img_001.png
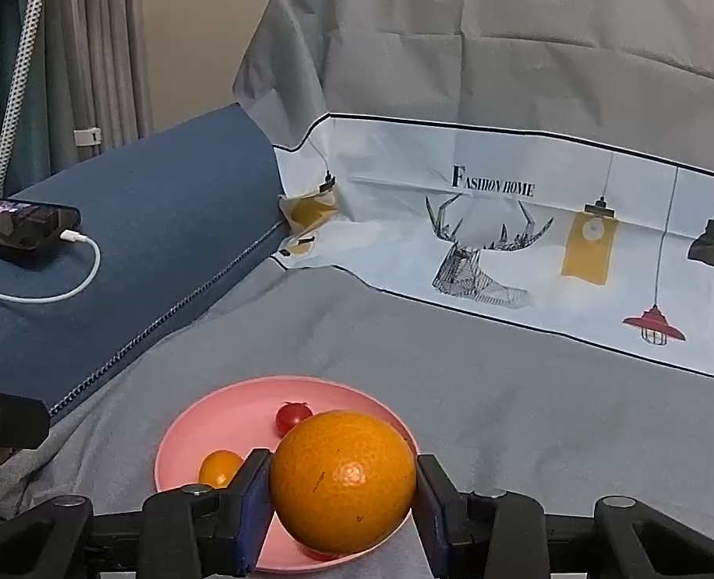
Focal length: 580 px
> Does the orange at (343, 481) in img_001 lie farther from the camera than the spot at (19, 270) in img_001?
Nope
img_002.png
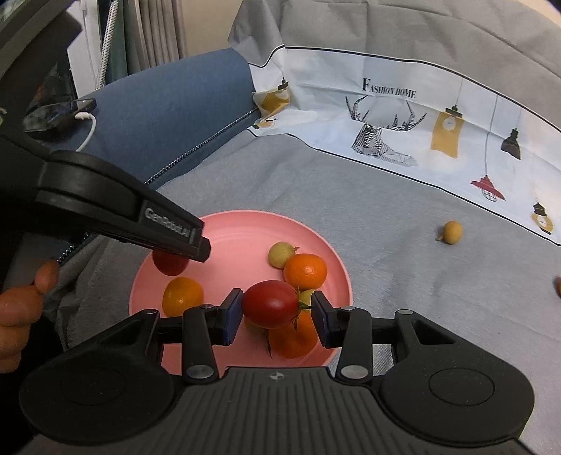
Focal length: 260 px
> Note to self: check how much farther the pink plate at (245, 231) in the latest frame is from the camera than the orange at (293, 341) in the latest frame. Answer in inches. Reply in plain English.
Something like 4.0 in.
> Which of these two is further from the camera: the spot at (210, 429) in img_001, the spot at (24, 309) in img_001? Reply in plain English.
I'd go with the spot at (210, 429) in img_001.
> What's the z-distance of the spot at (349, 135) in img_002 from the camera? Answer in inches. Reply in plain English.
The spot at (349, 135) in img_002 sits about 18.0 in away.
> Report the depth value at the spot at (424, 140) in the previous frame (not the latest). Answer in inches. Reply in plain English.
Somewhere near 29.8 in.
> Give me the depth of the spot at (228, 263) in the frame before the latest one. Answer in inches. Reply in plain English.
I'd say 25.9 in.
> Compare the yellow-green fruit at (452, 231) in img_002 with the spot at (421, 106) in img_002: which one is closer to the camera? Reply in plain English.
The yellow-green fruit at (452, 231) in img_002, by the look of it.
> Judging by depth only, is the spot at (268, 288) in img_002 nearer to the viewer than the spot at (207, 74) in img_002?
Yep
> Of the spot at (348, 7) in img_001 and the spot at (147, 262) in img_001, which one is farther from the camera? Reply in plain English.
The spot at (348, 7) in img_001.
